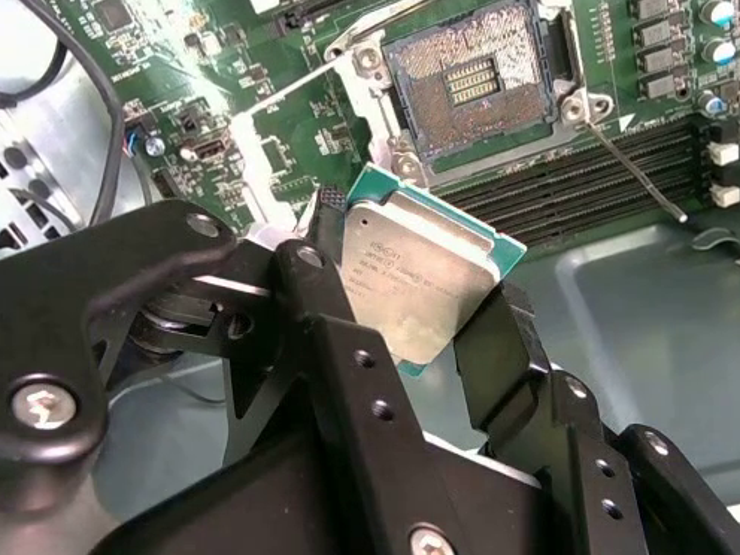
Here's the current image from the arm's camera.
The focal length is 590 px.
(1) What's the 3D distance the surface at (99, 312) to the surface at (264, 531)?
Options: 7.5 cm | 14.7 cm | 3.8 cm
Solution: 3.8 cm
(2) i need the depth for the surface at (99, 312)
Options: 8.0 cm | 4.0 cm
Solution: 8.0 cm
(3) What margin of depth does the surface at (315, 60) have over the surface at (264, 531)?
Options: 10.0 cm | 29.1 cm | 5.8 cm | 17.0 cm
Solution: 17.0 cm
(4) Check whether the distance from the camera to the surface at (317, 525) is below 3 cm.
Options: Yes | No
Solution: No
